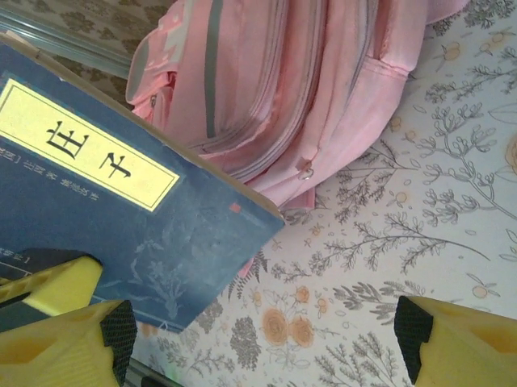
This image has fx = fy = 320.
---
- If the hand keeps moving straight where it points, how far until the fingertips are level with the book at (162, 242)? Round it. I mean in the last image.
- Roughly 4 inches ahead of the tips.
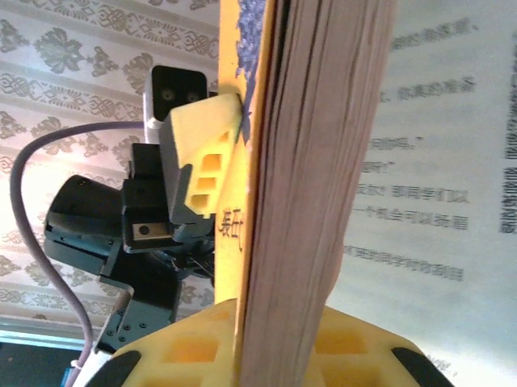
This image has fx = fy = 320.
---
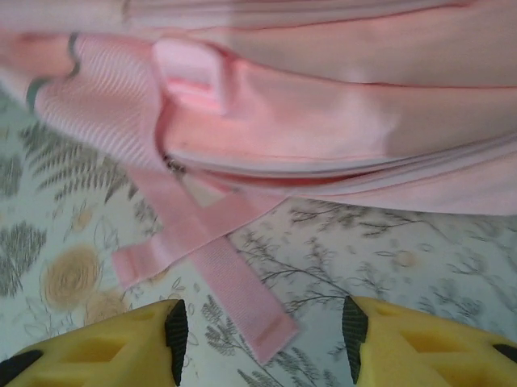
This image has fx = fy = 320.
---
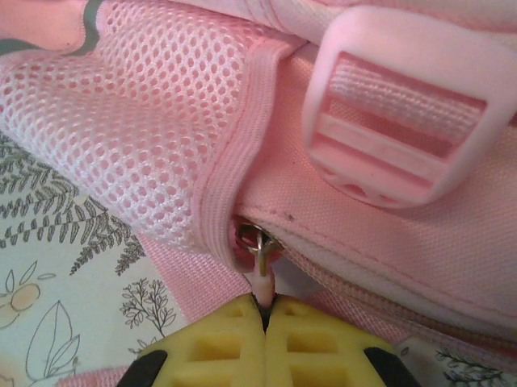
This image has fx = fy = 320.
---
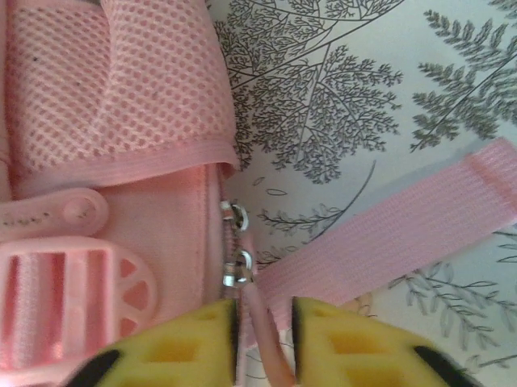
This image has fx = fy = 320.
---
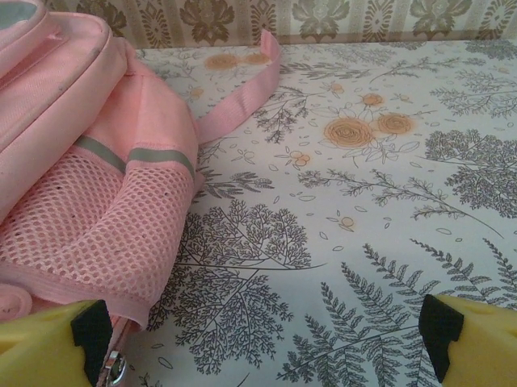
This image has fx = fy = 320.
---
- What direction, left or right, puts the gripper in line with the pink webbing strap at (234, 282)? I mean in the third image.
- Left, I think.
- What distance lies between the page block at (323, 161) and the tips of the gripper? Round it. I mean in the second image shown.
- 2 inches in a straight line.
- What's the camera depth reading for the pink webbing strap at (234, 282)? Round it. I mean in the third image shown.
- 7 inches or so.
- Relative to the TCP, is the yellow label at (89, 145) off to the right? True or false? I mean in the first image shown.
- False.
